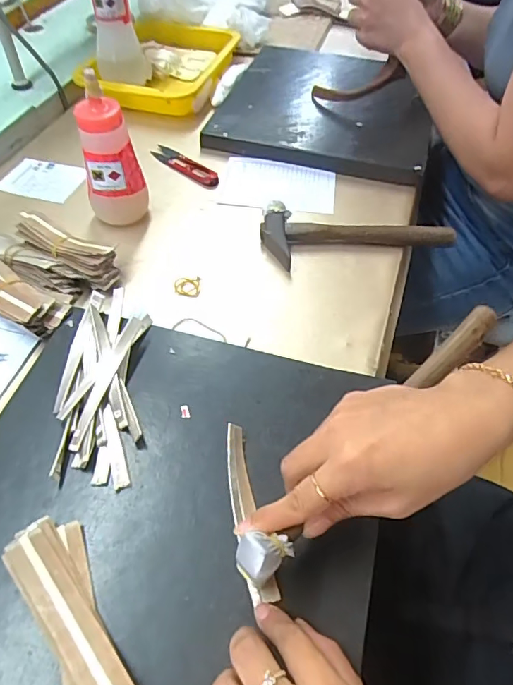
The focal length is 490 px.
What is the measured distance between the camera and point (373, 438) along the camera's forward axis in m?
0.267

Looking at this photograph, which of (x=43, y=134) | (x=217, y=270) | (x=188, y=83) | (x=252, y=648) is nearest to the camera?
(x=252, y=648)

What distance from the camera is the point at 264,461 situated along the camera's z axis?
1.206 ft

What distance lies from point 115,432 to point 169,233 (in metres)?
0.266

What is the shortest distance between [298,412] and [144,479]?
129 mm

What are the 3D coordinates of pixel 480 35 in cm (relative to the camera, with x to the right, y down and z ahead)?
(33.9, -46.5, 73.6)

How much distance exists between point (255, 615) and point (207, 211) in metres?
0.436

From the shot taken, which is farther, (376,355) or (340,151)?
(340,151)

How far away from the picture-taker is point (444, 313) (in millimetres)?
715

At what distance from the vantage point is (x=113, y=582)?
315 mm

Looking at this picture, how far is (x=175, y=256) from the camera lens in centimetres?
53.1

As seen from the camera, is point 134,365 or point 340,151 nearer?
point 134,365

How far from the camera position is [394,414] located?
10.88 inches

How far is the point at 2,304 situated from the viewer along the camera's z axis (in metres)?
0.456

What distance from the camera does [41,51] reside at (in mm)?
871

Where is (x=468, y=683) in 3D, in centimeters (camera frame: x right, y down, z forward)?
(14.6, 23.4, 33.4)

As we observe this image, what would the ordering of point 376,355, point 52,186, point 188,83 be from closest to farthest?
point 376,355 → point 52,186 → point 188,83

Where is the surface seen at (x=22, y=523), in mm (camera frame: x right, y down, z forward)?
(-161, 125, 334)

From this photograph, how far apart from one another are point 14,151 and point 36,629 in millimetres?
581

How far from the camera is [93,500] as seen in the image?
0.348m

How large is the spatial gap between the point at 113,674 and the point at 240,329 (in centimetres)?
29.2

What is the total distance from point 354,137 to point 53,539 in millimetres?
593

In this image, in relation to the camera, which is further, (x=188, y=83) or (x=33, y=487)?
(x=188, y=83)
